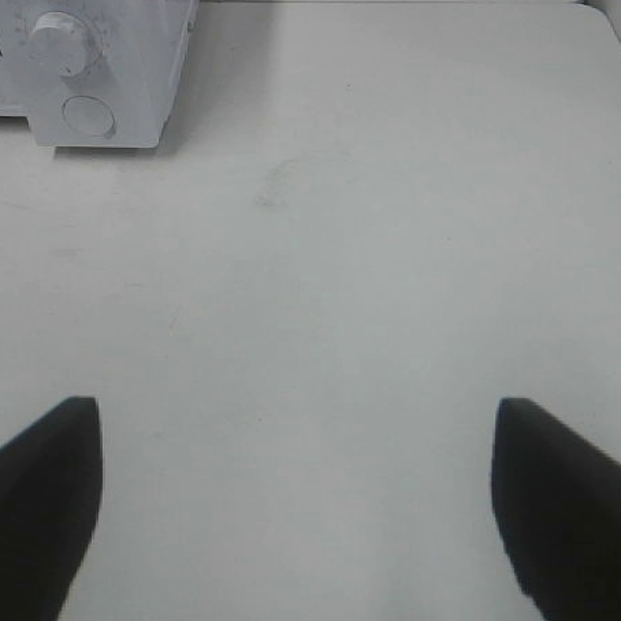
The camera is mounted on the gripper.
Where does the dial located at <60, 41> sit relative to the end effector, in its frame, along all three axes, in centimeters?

left: 14.2 cm / up: 5.1 cm / forward: 35.4 cm

